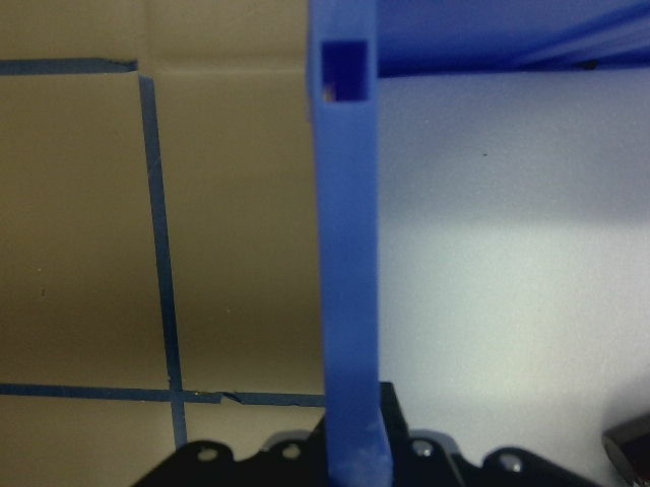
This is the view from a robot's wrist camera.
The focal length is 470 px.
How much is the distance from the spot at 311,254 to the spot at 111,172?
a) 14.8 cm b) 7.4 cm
a
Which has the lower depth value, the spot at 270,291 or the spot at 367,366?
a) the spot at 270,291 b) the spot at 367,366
b
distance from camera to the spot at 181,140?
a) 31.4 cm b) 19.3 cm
a
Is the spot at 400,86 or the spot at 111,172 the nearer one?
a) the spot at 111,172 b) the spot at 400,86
b
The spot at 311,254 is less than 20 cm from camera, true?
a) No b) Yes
a
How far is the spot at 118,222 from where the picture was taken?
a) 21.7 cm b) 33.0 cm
b
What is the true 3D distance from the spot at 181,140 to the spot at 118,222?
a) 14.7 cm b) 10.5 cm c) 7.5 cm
c
